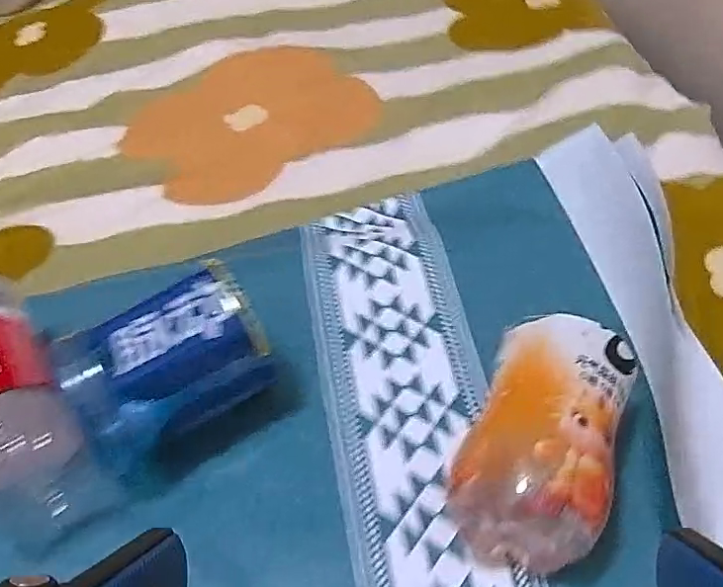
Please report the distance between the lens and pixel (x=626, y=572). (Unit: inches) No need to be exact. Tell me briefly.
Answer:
10 in, roughly.
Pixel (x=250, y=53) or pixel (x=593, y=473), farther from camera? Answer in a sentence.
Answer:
It's pixel (x=250, y=53).
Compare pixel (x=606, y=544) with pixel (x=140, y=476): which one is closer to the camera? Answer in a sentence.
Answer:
I'd say pixel (x=606, y=544).
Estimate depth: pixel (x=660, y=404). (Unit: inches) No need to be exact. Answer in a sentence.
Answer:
It's about 11 in away.
